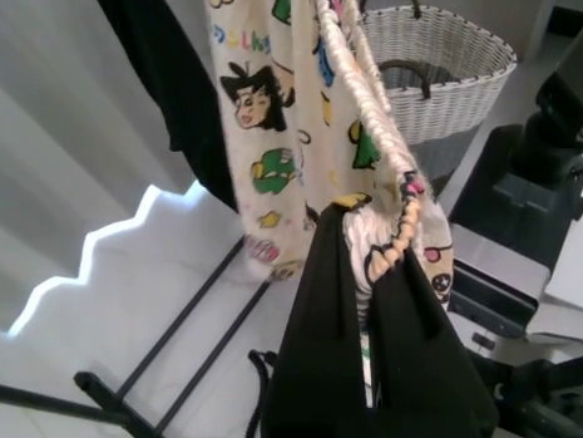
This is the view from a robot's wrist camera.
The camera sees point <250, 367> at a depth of ninety-eight centimetres.
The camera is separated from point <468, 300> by fifty-one centimetres.
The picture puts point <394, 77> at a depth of one hundred eight centimetres.
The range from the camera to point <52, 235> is one hundred eight centimetres.
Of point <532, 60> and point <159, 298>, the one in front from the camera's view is point <159, 298>.
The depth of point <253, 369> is ninety-eight centimetres.
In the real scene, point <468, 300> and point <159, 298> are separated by eighty-five centimetres, point to point.
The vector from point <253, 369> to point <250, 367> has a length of one centimetre.
